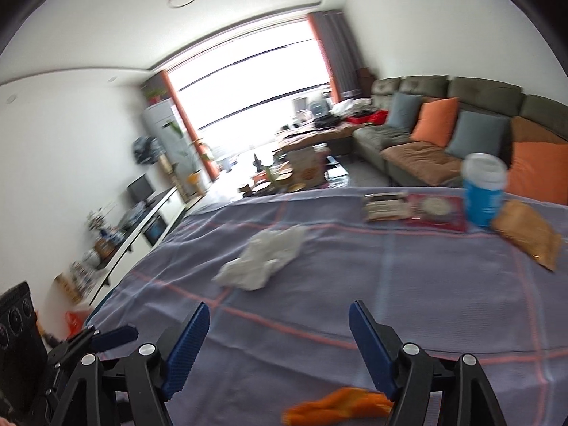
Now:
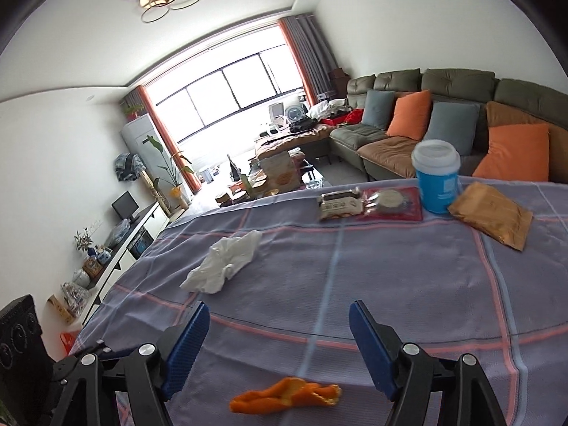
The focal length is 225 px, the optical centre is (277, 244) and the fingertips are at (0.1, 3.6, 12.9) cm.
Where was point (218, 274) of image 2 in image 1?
[258, 269]
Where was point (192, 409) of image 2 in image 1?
[230, 419]
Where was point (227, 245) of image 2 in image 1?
[268, 238]
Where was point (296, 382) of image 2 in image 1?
[355, 392]
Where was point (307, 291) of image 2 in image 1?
[359, 295]
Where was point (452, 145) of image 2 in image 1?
[500, 162]
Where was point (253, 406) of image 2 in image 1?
[310, 418]
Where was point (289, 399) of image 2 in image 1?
[348, 410]
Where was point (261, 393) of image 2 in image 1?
[318, 404]
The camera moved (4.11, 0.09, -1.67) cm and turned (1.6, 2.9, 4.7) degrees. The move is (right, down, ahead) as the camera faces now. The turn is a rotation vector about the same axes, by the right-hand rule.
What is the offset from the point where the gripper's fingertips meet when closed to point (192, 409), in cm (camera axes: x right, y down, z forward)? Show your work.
Same point in image 1: (230, 419)
Lens distortion: too large to triangulate
Depth ≈ 14.6 cm
Right of the camera ≈ -7.4 cm
Down from the camera ≈ 14.4 cm
From the fingertips = (right, down, depth) - fingertips = (-7.4, 14.4, 14.6) - (0.1, 3.6, 12.9) = (-7.5, 10.8, 1.7) cm
Would closing now pinch that exact spot? no
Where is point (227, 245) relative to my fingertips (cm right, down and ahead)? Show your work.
Same point in image 1: (268, 238)
Lens distortion: small
Without the rotation = (268, 238) rotated by (-1.6, -2.9, -4.7) degrees = (256, 245)
Disparity in x = 256 - 227 = 29 px
Pixels from centre = 256 - 277 = -21 px
Depth = (focal length · move right - pixels from centre · move ahead) / disparity = (225 · 4.11 - (-21) · (-1.67)) / 29 = (924.75 - 35.07) / 29 = 889.68 / 29 = 30.7 cm
Right of the camera ≈ -7.0 cm
Down from the camera ≈ 0.1 cm
From the fingertips = (right, down, depth) - fingertips = (-7.0, 0.1, 30.7) - (0.1, 3.6, 12.9) = (-7.1, -3.5, 17.8) cm
Would closing now pinch that exact spot? no
